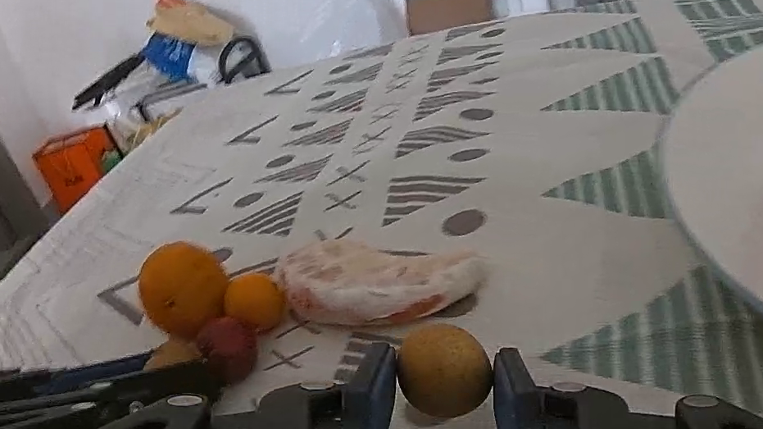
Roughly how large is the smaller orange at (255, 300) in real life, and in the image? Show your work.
Real size ~ 2.1 cm
Opposite edges: (245, 322), (269, 275)
Apparent size = sqrt((269 - 245)**2 + (322 - 275)**2) = 53 px
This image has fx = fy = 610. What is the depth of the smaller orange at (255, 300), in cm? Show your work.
Depth = focal length * real size / apparent size = 610 * 2.1 / 53 = 24.2 cm
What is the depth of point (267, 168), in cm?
36.1
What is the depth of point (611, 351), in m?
0.184
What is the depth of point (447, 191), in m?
0.281
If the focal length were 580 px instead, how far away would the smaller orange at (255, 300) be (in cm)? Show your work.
Depth = focal length * real size / apparent size = 580 * 2.1 / 53 = 23.0 cm
